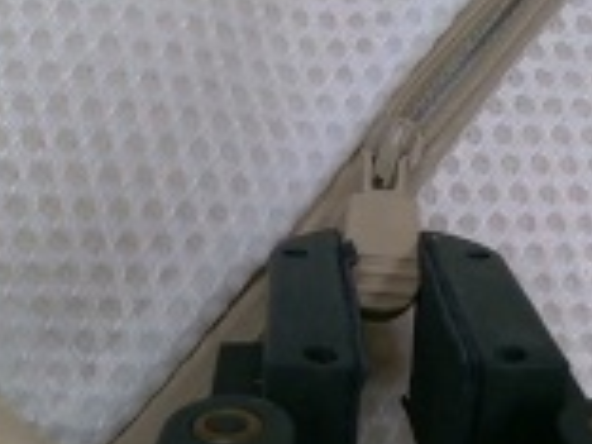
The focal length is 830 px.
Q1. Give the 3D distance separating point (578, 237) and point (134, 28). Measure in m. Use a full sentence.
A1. The real-world distance between point (578, 237) and point (134, 28) is approximately 0.072 m.

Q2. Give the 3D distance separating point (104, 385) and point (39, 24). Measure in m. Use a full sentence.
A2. The real-world distance between point (104, 385) and point (39, 24) is approximately 0.053 m.

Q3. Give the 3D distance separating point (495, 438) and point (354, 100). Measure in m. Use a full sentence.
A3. The real-world distance between point (495, 438) and point (354, 100) is approximately 0.063 m.

